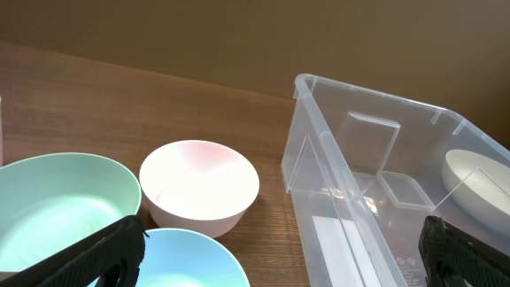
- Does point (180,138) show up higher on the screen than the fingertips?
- yes
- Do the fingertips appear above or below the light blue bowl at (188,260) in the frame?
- above
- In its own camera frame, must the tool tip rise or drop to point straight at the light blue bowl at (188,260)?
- down
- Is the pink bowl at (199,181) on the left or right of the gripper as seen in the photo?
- left
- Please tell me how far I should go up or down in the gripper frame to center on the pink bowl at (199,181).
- 5.3 inches down
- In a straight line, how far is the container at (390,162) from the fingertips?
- 16.8 inches
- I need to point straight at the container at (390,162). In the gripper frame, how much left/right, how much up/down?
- 7.1 inches to the right; 7.5 inches down
